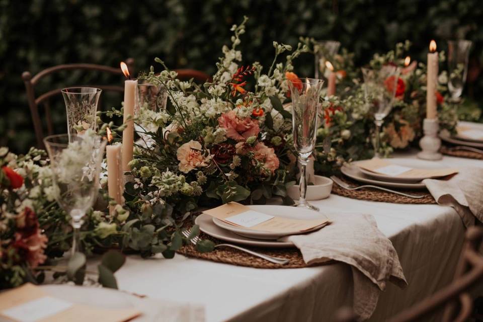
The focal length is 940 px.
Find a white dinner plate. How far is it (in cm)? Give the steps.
Location: (274, 213)
Edges: (215, 224), (323, 215)
Apparent span = √((323 - 215)² + (224 - 215)²) = 108 px
Actual span ≈ 20.3 cm
Depth = focal length × actual span / apparent span = 940 × 20.3 / 108 = 176.7 cm
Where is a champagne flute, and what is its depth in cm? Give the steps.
Location: (304, 126)
Edges: (303, 207), (305, 78)
Apparent span = √((305 - 303)² + (207 - 78)²) = 129 px
Actual span ≈ 24.6 cm
Depth = focal length × actual span / apparent span = 940 × 24.6 / 129 = 179.3 cm
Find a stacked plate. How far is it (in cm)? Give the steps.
Location: (256, 235)
Edges: (202, 231), (322, 215)
Apparent span = √((322 - 202)² + (231 - 215)²) = 121 px
Actual span ≈ 21.8 cm
Depth = focal length × actual span / apparent span = 940 × 21.8 / 121 = 169.4 cm
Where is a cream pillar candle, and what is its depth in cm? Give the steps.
Location: (128, 113)
Edges: (127, 66), (128, 170)
Apparent span = √((128 - 127)² + (170 - 66)²) = 104 px
Actual span ≈ 19.5 cm
Depth = focal length × actual span / apparent span = 940 × 19.5 / 104 = 176.2 cm
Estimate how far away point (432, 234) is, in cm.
187.0
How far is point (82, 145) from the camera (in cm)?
145.7
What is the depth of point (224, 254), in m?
1.611
